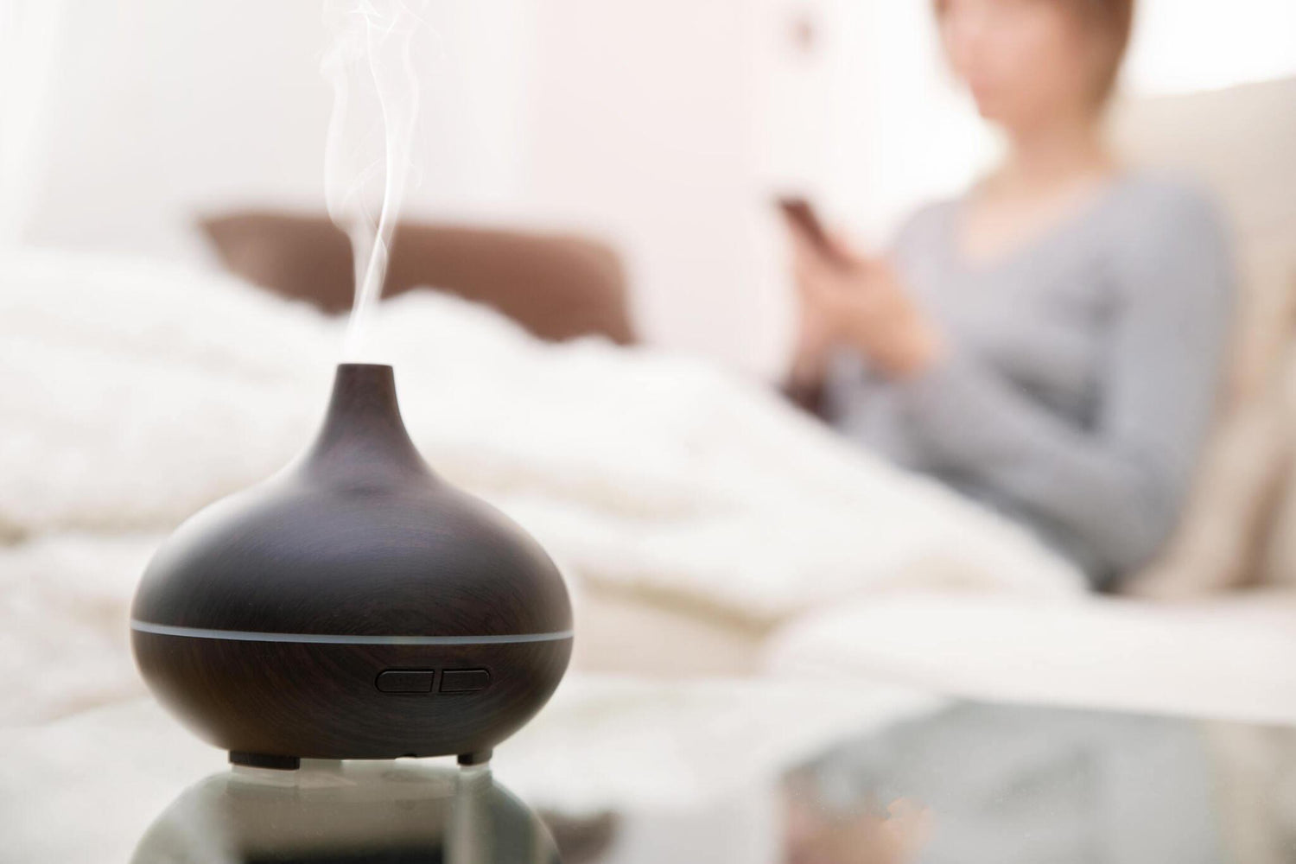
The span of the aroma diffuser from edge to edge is 6.4 inches.
